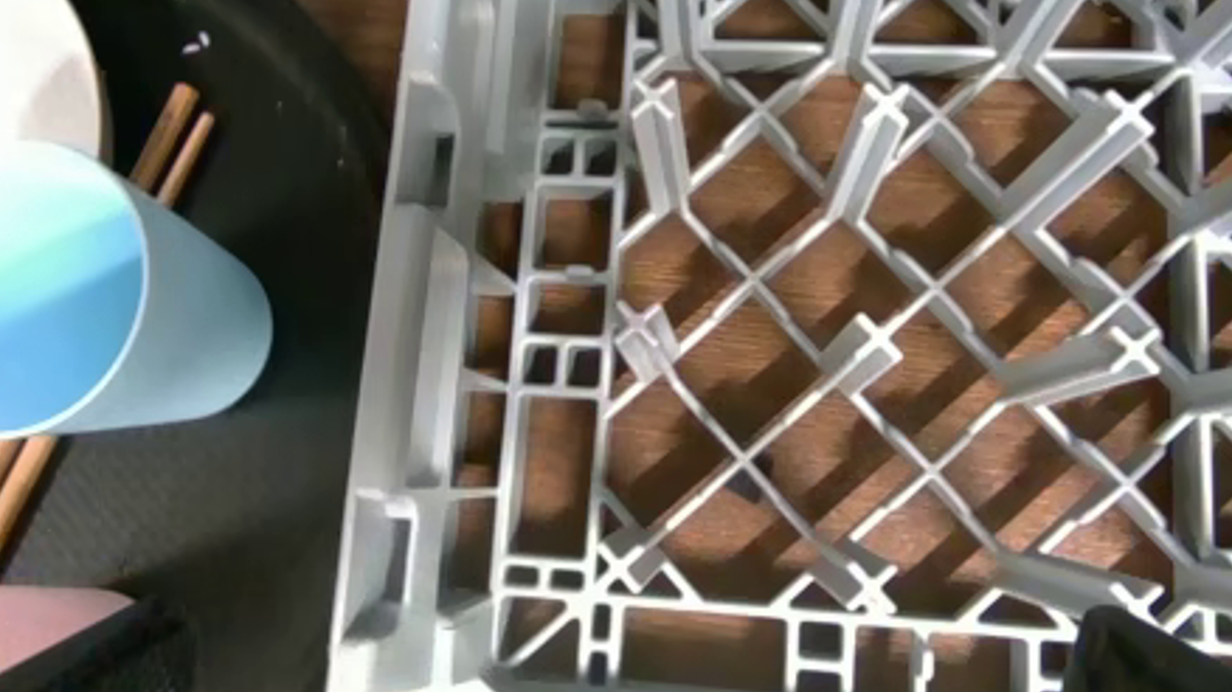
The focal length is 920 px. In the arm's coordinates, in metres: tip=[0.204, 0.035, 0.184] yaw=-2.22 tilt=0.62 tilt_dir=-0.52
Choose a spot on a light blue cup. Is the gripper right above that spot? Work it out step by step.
Light blue cup: pixel (77, 319)
Spot straight below the gripper: (688, 545)
Gap right in the picture ≈ -0.190 m
Gap up in the picture ≈ 0.069 m
Picture right, in the arm's axes = (cos(yaw), sin(yaw)) = (cos(-2.22), sin(-2.22)) = (-0.605, -0.797)
Picture up, in the arm's axes = (-sin(yaw), cos(yaw)) = (0.797, -0.605)
Move = gap right * picture right + gap up * picture up = -0.190 * (-0.605, -0.797) + 0.069 * (0.797, -0.605) = (0.170, 0.110) m
Goal = tip + move = (0.204, 0.035) + (0.170, 0.110) = (0.374, 0.145) m
Length of the move = sqrt(0.170^2 + 0.110^2) = 0.202 m
Lined up (within 0.02 m)? 0.202 >= 0.02, so no
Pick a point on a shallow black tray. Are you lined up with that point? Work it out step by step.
Shallow black tray: pixel (189, 513)
Spot straight below the gripper: (688, 545)
Gap right in the picture ≈ -0.167 m
Gap up in the picture ≈ 0.008 m
Picture right, in the arm's axes = (cos(yaw), sin(yaw)) = (cos(-2.22), sin(-2.22)) = (-0.605, -0.797)
Picture up, in the arm's axes = (-sin(yaw), cos(yaw)) = (0.797, -0.605)
Move = gap right * picture right + gap up * picture up = -0.167 * (-0.605, -0.797) + 0.008 * (0.797, -0.605) = (0.107, 0.128) m
Goal = tip + move = (0.204, 0.035) + (0.107, 0.128) = (0.311, 0.163) m
Length of the move = sqrt(0.107^2 + 0.128^2) = 0.167 m
Lined up (within 0.02 m)? 0.167 >= 0.02, so no
